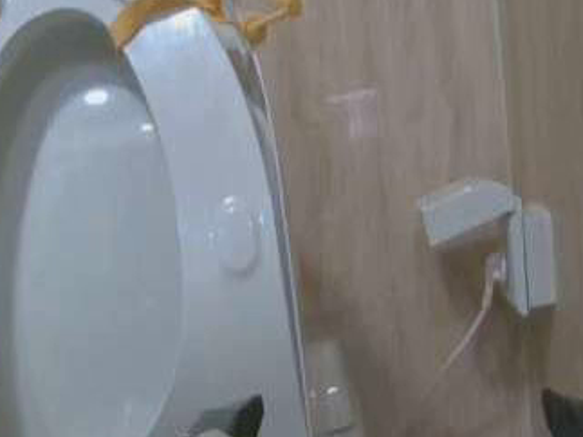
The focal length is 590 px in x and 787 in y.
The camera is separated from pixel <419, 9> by eighty-four centimetres.
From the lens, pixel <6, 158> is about fifty-nine centimetres away.
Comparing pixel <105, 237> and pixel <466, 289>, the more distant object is pixel <466, 289>.
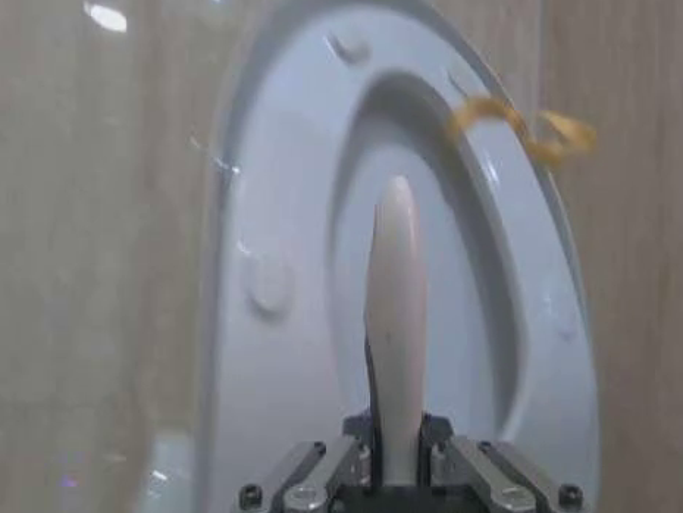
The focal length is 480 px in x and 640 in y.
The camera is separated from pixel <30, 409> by fifty-seven centimetres.
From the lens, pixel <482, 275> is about forty-eight centimetres away.
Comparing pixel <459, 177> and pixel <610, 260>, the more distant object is pixel <610, 260>.
